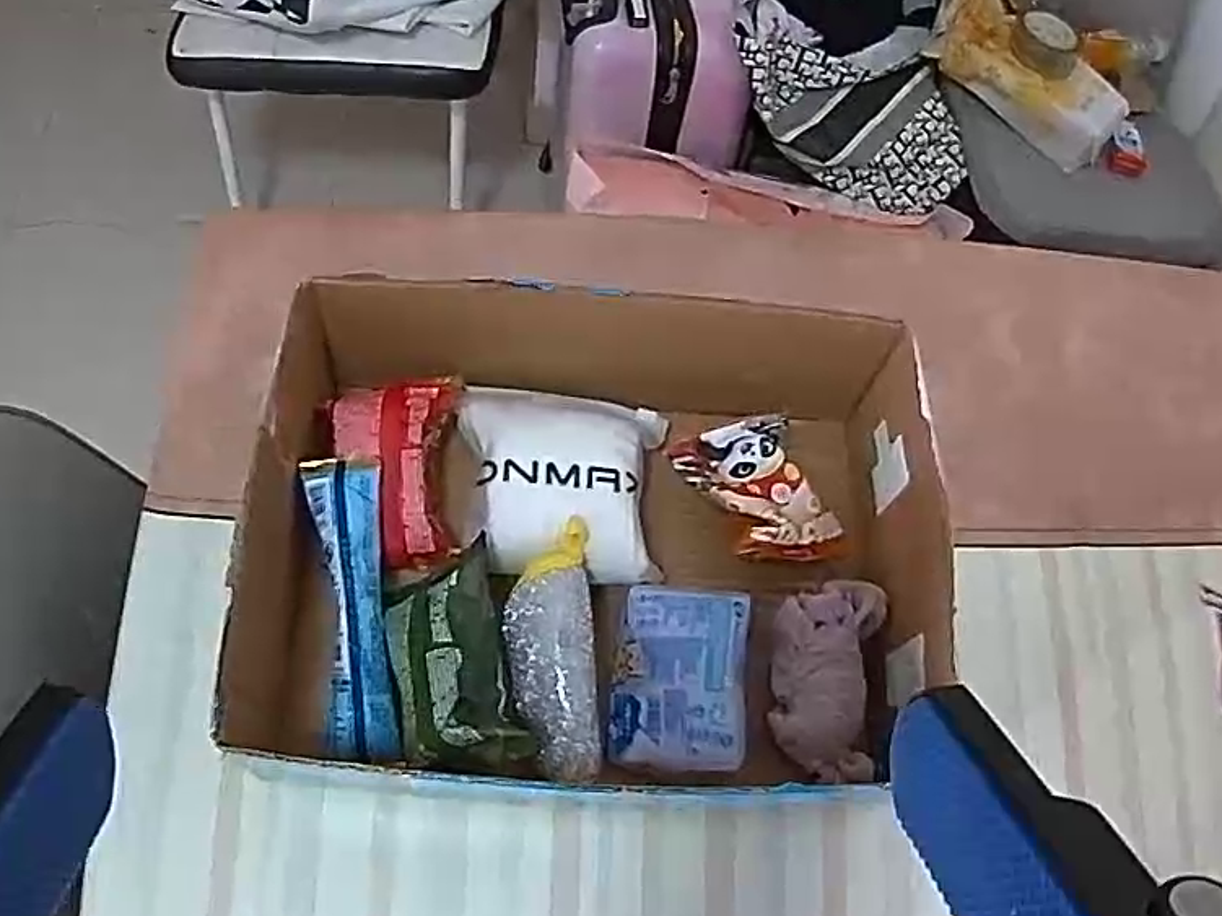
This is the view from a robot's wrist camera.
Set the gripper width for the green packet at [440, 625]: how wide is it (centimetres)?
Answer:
The width of the green packet at [440, 625] is 5.4 centimetres.
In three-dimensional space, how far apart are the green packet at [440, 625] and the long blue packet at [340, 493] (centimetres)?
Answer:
Taking depth into account, the green packet at [440, 625] and the long blue packet at [340, 493] are 9.3 centimetres apart.
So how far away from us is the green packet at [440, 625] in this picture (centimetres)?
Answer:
In this image, the depth of the green packet at [440, 625] is roughly 47.4 centimetres.
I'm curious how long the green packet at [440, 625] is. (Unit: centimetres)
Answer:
The estimated length of the green packet at [440, 625] is 9.8 centimetres.
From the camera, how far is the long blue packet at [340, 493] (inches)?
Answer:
The distance between the lens and the long blue packet at [340, 493] is 20.5 inches.
